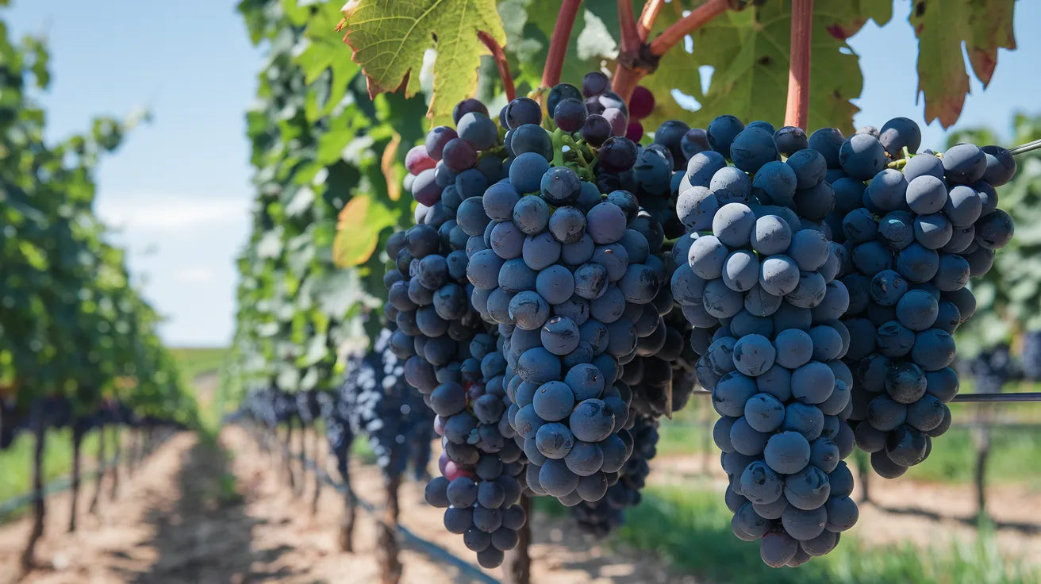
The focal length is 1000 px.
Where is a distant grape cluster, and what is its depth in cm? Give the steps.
Location: (384, 407)
Edge pixels: (366, 352), (404, 470)
Span in pixels = sqrt((404 - 366)^2 + (470 - 352)^2) = 124 px
Physical span ≈ 17.9 cm
Distance = focal length * physical span / span in pixels = 1000 * 17.9 / 124 = 144.4 cm
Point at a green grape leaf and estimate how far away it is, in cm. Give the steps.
Location: (360, 230)
Edge pixels: (339, 266), (377, 201)
Span in pixels = sqrt((377 - 339)^2 + (266 - 201)^2) = 75 px
Physical span ≈ 8.1 cm
Distance = focal length * physical span / span in pixels = 1000 * 8.1 / 75 = 108.0 cm
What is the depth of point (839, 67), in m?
0.880
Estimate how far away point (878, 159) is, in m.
0.734
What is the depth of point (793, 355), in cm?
70.6
